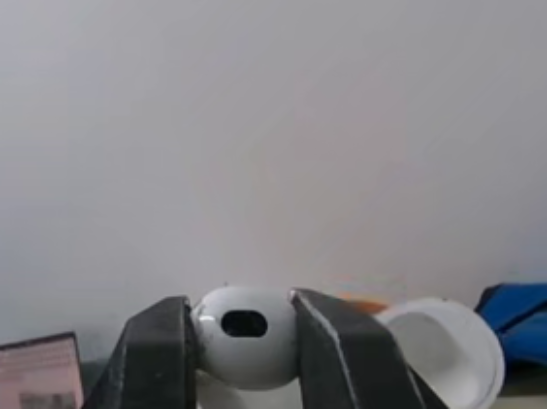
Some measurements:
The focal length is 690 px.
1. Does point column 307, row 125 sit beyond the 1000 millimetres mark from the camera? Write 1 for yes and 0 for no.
0
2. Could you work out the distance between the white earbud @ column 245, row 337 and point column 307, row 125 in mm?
644 millimetres
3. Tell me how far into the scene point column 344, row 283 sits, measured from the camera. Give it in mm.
766 millimetres
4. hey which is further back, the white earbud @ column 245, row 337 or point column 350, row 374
the white earbud @ column 245, row 337
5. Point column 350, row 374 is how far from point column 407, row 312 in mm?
53 millimetres
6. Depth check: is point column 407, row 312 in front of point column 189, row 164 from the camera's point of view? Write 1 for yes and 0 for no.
1
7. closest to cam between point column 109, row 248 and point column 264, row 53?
point column 264, row 53
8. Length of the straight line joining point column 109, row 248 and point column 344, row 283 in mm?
354 millimetres
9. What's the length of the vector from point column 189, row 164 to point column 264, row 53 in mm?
171 millimetres
